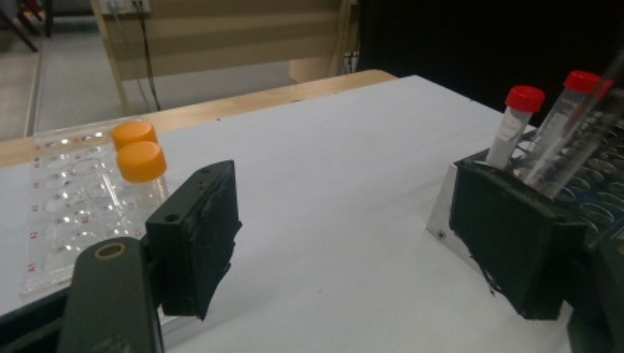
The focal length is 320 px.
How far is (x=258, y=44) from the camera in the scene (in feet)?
5.17

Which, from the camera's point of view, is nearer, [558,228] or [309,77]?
[558,228]

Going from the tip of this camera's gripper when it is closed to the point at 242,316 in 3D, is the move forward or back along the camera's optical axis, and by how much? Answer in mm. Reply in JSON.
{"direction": "forward", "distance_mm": 105}

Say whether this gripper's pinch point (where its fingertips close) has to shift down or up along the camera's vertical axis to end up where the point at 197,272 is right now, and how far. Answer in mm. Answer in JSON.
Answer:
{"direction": "down", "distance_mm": 20}

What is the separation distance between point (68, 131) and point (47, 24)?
12.327 ft

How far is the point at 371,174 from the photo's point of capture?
0.36 metres

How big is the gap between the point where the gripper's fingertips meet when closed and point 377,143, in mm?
310

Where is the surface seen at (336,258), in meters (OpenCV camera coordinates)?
(0.020, 0.067, 0.261)

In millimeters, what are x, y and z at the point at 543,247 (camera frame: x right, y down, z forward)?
(50, 15, 68)

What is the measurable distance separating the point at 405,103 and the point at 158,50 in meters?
1.25

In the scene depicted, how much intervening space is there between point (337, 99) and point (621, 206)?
0.37 meters

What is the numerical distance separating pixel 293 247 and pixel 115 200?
0.13 meters

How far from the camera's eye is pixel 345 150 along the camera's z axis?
0.39m

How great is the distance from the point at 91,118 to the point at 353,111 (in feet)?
6.11

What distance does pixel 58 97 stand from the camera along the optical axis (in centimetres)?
197.0

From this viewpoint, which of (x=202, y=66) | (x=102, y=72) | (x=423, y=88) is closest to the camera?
(x=423, y=88)

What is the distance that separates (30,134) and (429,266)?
2064 millimetres

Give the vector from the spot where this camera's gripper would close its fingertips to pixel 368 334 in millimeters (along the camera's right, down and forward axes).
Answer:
(28, 103, 100)

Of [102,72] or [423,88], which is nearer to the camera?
[423,88]

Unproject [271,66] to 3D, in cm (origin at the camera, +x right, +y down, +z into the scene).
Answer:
(-32.7, -89.1, 259.3)

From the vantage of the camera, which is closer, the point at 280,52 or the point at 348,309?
the point at 348,309

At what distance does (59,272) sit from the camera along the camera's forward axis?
0.16 meters

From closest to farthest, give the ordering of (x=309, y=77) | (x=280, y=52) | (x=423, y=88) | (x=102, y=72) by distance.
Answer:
(x=423, y=88) → (x=280, y=52) → (x=309, y=77) → (x=102, y=72)

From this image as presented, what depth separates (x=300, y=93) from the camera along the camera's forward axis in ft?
1.86

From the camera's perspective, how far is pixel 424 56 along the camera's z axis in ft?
4.28

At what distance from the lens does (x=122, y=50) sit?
1308mm

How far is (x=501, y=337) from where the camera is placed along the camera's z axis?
0.21 metres
